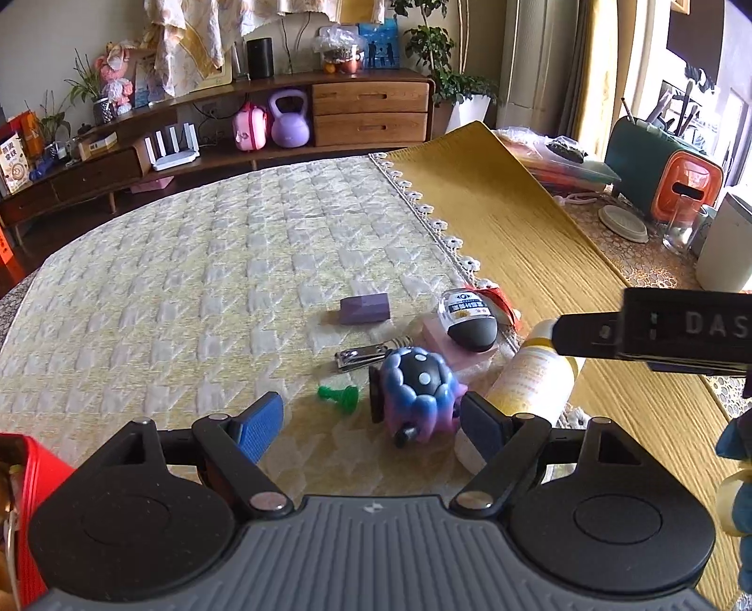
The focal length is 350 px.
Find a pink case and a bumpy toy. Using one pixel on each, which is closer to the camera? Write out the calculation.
Pink case: pixel (252, 121), depth ~ 128.4 cm
Bumpy toy: pixel (416, 393), depth ~ 17.0 cm
Comparison: 17.0 < 128.4
Closer to the camera: bumpy toy
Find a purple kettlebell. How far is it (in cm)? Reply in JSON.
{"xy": [291, 132], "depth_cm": 133.9}
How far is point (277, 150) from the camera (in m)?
1.391
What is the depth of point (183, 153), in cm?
139.4
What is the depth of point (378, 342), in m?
0.252
